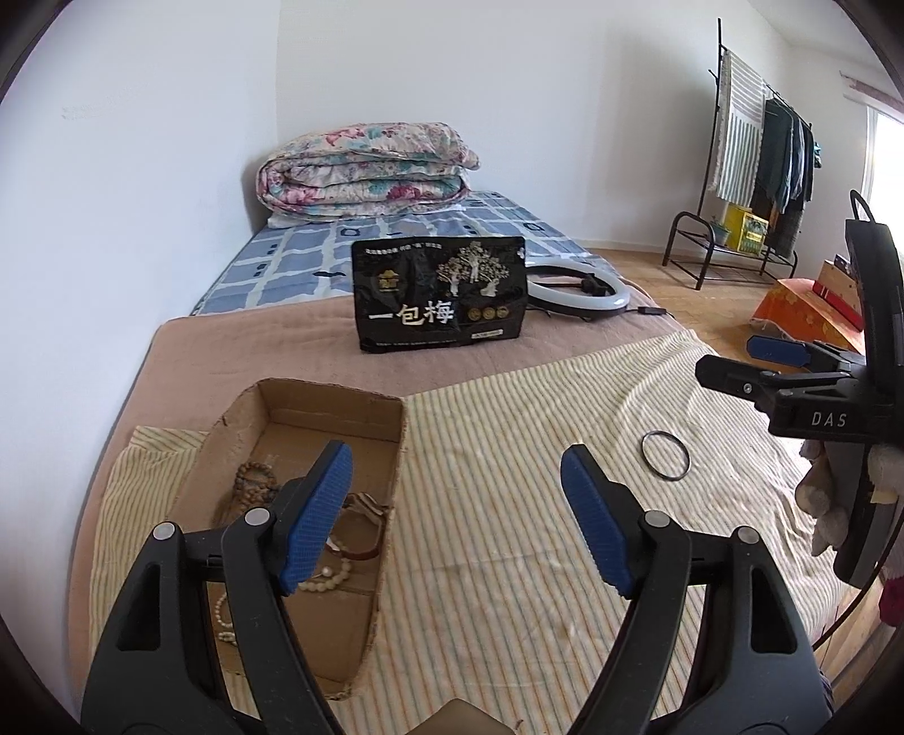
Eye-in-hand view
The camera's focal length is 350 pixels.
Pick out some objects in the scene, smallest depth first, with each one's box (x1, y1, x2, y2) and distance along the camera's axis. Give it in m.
1. striped towel: [95, 331, 841, 735]; 0.221 m
2. brown leather bracelet: [327, 493, 388, 561]; 0.258 m
3. brown cardboard box: [169, 379, 405, 698]; 0.340 m
4. black snack bag: [351, 236, 528, 352]; 0.447 m
5. white ring light: [525, 258, 631, 318]; 0.540 m
6. folded floral quilt: [257, 123, 479, 221]; 0.997 m

